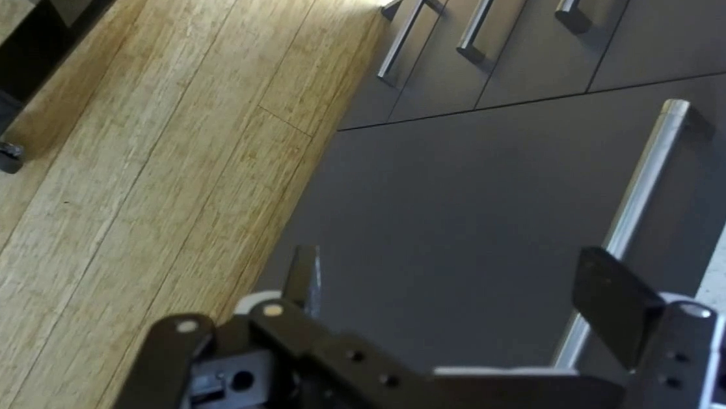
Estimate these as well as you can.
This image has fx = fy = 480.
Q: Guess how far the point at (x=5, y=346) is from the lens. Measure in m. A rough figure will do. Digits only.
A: 0.84
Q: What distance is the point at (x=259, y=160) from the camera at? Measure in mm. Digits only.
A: 999
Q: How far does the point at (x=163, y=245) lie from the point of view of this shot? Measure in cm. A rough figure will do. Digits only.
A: 94
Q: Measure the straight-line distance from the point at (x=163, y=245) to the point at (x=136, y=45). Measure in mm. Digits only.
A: 383
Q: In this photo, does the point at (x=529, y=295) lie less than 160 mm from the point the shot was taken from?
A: No
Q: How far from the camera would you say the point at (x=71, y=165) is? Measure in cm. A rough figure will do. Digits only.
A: 87
